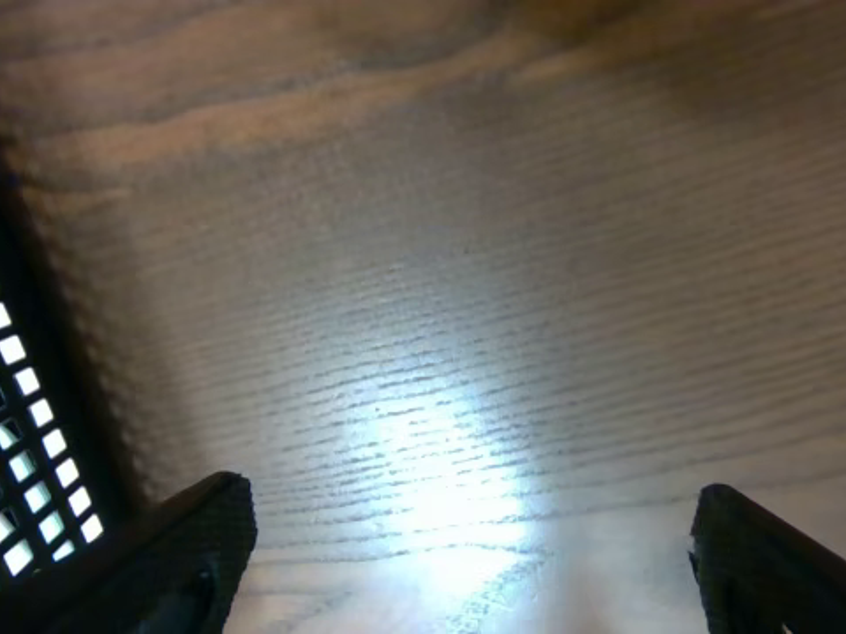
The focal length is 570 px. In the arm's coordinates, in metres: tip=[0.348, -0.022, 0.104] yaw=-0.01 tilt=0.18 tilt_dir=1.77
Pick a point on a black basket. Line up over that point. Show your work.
Black basket: at (18, 483)
Going straight down, the gripper lands at: (482, 331)
Gap right in the picture ≈ -0.151 m
Gap up in the picture ≈ -0.044 m
Picture right, in the arm's axes = (cos(yaw), sin(yaw)) = (cos(-0.01), sin(-0.01)) = (1.000, -0.010)
Picture up, in the arm's axes = (-sin(yaw), cos(yaw)) = (0.010, 1.000)
Move = gap right · picture right + gap up · picture up = -0.151 · (1.000, -0.010) + (-0.044) · (0.010, 1.000) = (-0.151, -0.042) m
Goal = tip + move = (0.348, -0.022) + (-0.151, -0.042) = (0.197, -0.064) m
Distance to move = √((-0.151)² + (-0.042)²) = 0.157 m
Lined up before moving (within 0.02 m)? 0.157 ≥ 0.02, so no
